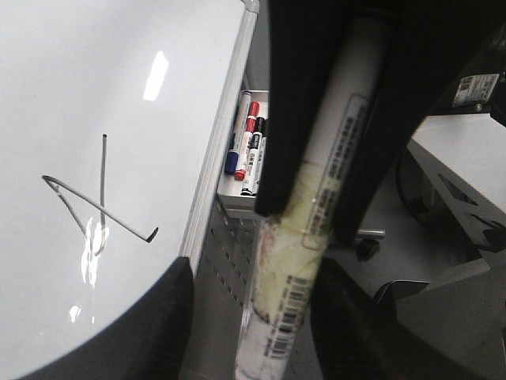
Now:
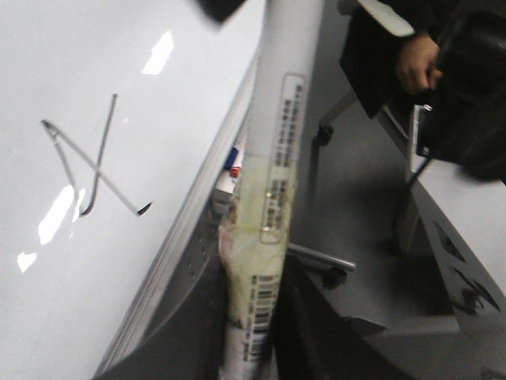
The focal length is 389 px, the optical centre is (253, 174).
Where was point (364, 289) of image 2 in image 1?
[399, 252]
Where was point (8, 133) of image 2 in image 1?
[14, 197]
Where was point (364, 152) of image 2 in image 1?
hidden
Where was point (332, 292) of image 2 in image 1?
[369, 262]
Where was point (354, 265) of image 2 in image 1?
[384, 232]
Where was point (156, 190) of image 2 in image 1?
[161, 214]
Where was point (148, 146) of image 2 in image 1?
[144, 175]
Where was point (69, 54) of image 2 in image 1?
[53, 110]
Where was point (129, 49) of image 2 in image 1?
[106, 90]
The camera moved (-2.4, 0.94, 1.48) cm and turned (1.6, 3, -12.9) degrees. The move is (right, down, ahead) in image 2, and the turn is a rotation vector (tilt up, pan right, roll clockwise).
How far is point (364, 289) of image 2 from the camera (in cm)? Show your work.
Same point in image 1: (399, 252)
Lens distortion: small
With the camera's turn undone = (399, 252) rotated by (-1.6, -3, 12.9) degrees = (355, 290)
Disparity in x = 355 - 364 = -9 px, too small to triangulate
Depth ~ 122.0 cm
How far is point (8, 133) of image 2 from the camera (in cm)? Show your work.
Same point in image 1: (14, 197)
Lens distortion: small
With the camera's turn undone = (14, 197) rotated by (-1.6, -3, 12.9) degrees = (-15, 151)
Disparity in x = -15 - 8 = -23 px
Pixels from centre = -15 - 253 = -268 px
Depth = (focal length * move right - pixels from centre * move ahead) / disparity = (389 * (-2.4) - (-268) * 1.48) / (-23) = (-933.6 - (-396.64)) / (-23) = -536.96 / (-23) = 23.3 cm
